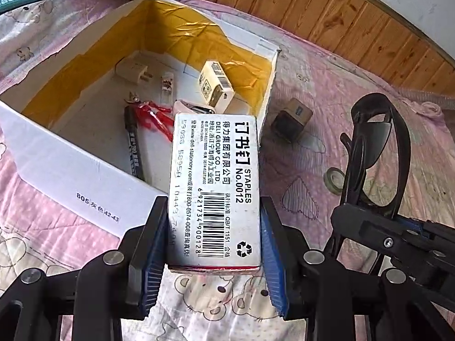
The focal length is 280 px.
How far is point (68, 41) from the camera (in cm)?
45.2
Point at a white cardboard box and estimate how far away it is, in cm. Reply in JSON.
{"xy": [61, 119], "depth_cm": 32.2}
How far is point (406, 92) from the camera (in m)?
0.786
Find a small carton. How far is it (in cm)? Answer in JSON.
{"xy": [214, 173], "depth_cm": 11.5}
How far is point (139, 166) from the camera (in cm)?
32.2
